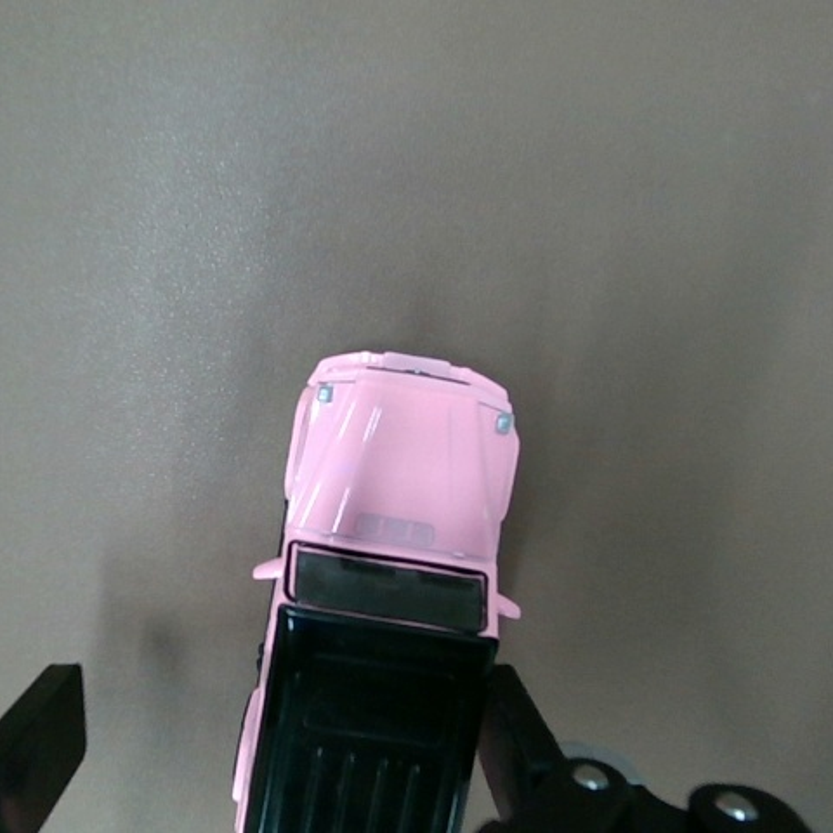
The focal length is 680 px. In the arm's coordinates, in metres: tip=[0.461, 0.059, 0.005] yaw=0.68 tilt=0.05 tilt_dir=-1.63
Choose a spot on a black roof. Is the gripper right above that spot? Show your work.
Black roof: at (368, 729)
Spot straight below the gripper: (282, 678)
Error right in the image ≈ 0.020 m
Error up in the image ≈ 0.007 m (measured in the arm's xy plane; from this camera angle, the point appears below the landing spot)
Image right, in the arm's axes = (cos(yaw), sin(yaw)) = (cos(0.68), sin(0.68)) = (0.778, 0.629)
Image up, in the arm's axes = (-sin(yaw), cos(yaw)) = (-0.629, 0.778)
Move = error right × image right + error up × image up = 0.020 × (0.778, 0.629) + 0.007 × (-0.629, 0.778) = (0.011, 0.018) m
New position = tip + move = (0.461, 0.059) + (0.011, 0.018) = (0.472, 0.077) m
Length of the move = √(0.011² + 0.018²) = 0.021 m
Lined up (within 0.02 m)? 0.021 ≥ 0.02, so no
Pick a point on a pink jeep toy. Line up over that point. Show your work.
Pink jeep toy: at (398, 521)
Spot straight below the gripper: (282, 678)
Error right in the image ≈ 0.027 m
Error up in the image ≈ 0.043 m
Image right, in the arm's axes = (cos(yaw), sin(yaw)) = (cos(0.68), sin(0.68)) = (0.778, 0.629)
Image up, in the arm's axes = (-sin(yaw), cos(yaw)) = (-0.629, 0.778)
Move = error right × image right + error up × image up = 0.027 × (0.778, 0.629) + 0.043 × (-0.629, 0.778) = (-0.006, 0.050) m
New position = tip + move = (0.461, 0.059) + (-0.006, 0.050) = (0.455, 0.109) m
Length of the move = √((-0.006)² + 0.050²) = 0.050 m
Lined up before moving (within 0.02 m)? 0.050 ≥ 0.02, so no
